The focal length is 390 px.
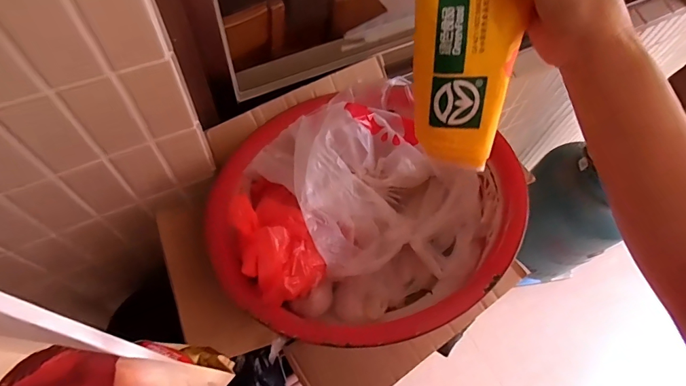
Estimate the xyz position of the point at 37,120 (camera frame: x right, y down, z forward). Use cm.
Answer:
(-26.5, -6.3, 33.7)

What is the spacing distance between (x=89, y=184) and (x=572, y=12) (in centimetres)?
47.6

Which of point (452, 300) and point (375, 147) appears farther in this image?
point (375, 147)

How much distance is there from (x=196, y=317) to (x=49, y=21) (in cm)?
30.7

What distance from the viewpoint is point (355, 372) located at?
0.455m

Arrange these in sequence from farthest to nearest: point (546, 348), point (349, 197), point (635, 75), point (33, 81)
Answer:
point (546, 348) > point (349, 197) > point (33, 81) > point (635, 75)

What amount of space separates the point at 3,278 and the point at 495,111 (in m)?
0.583

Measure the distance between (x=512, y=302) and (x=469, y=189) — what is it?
3.388 ft

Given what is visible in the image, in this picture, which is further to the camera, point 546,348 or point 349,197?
point 546,348

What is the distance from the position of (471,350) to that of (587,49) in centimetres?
117.2

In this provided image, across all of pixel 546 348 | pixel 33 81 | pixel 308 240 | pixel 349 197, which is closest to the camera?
pixel 33 81

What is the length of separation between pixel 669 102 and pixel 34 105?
48.1 centimetres

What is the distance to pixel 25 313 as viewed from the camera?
0.519 feet

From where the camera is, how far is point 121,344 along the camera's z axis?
18.4cm

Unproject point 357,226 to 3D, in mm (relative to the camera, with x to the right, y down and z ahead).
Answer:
(17, 40, 460)

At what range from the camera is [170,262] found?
444mm

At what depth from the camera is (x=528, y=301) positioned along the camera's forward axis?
4.332 ft

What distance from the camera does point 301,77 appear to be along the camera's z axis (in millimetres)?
620

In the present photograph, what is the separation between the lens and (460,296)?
0.366m

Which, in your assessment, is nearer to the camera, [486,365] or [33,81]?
[33,81]

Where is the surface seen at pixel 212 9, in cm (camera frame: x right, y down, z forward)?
(-14.8, -20.8, 44.2)

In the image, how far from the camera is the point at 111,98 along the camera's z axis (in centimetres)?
35.7

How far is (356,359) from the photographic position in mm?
459
